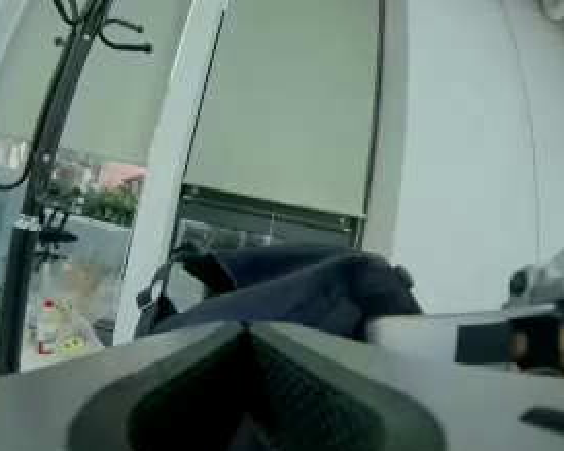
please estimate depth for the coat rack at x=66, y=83 447 millimetres
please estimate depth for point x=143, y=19 988 millimetres
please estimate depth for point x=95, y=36 465 millimetres
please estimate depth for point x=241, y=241 1257 millimetres
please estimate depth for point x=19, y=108 899 millimetres
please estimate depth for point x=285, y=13 1180 millimetres
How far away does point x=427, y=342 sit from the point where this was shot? 157 millimetres
